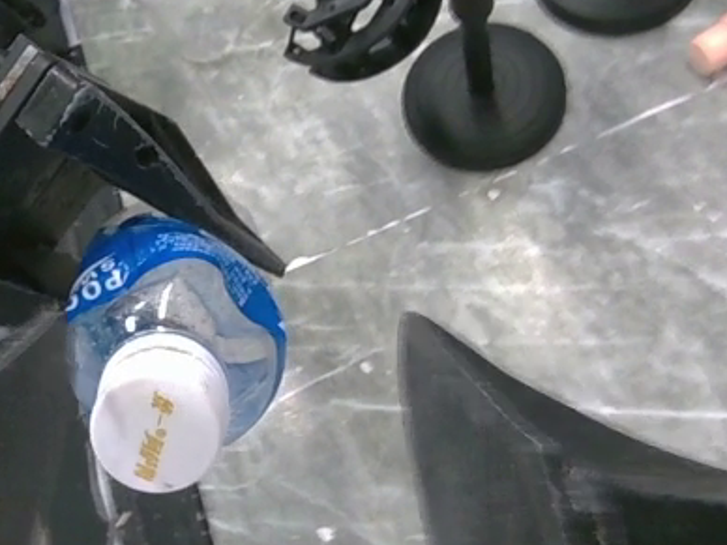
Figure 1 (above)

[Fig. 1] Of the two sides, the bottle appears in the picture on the left.
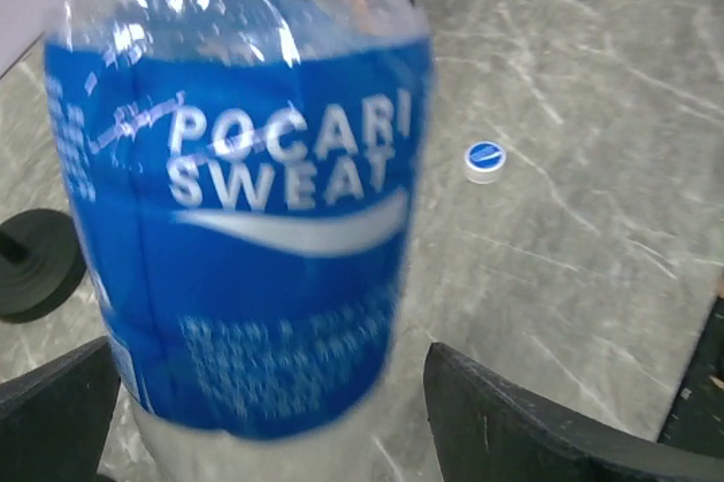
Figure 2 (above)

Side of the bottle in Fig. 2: left.
